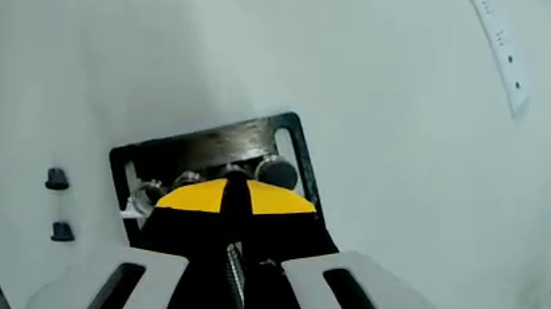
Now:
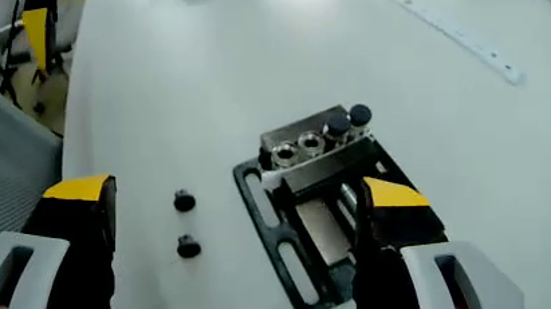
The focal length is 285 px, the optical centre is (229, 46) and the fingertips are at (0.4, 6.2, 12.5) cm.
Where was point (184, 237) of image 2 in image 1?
[55, 223]
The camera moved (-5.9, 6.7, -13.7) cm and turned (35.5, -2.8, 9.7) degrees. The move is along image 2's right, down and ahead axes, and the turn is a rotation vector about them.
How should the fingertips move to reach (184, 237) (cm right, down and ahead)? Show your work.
In image 1: (55, 223)
Lens distortion: too large to triangulate
Depth: about 18.6 cm
Right of the camera: about -3.5 cm
Down from the camera: about 15.1 cm
Offset = (right, down, depth) - fingertips = (-3.5, 15.1, 18.6) - (0.4, 6.2, 12.5) = (-3.9, 8.9, 6.1) cm
Between the fingers? no
